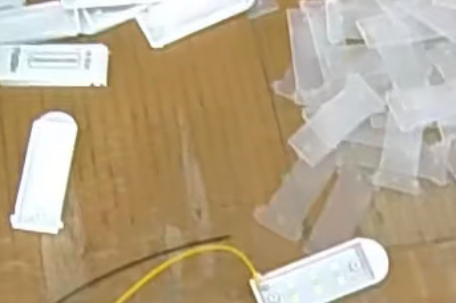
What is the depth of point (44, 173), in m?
0.358
